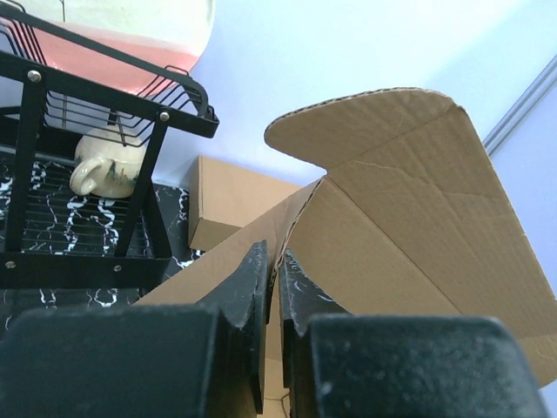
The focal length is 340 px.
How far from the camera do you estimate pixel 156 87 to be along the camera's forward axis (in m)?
0.401

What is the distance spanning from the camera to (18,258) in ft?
1.043

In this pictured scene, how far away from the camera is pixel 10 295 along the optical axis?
357mm

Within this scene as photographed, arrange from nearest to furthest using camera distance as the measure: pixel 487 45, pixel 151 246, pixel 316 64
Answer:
pixel 151 246
pixel 316 64
pixel 487 45

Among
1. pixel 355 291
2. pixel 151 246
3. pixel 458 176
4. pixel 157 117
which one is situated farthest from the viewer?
pixel 151 246

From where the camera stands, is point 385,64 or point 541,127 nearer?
point 385,64

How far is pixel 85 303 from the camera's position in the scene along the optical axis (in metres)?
0.386

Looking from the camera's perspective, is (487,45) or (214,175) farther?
(487,45)

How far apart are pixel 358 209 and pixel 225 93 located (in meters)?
0.462

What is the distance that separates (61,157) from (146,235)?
20.1 cm

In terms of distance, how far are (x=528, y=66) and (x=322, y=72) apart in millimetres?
474

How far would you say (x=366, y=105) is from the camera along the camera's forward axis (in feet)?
0.479

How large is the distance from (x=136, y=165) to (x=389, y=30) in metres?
0.473

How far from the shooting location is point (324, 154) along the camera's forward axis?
0.160 m

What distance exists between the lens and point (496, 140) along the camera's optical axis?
0.794 meters

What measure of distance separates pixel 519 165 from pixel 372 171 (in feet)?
2.515

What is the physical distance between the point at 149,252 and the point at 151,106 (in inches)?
10.03

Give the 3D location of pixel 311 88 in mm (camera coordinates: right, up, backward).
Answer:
(56, 222, -608)

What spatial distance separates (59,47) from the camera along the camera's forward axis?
0.348 m

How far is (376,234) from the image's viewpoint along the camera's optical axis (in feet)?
0.618

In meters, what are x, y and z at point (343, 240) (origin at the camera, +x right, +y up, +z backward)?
(0.035, -0.016, -0.186)

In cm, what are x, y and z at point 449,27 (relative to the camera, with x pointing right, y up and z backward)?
(30.5, 33.1, -60.2)

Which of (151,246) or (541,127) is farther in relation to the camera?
(541,127)
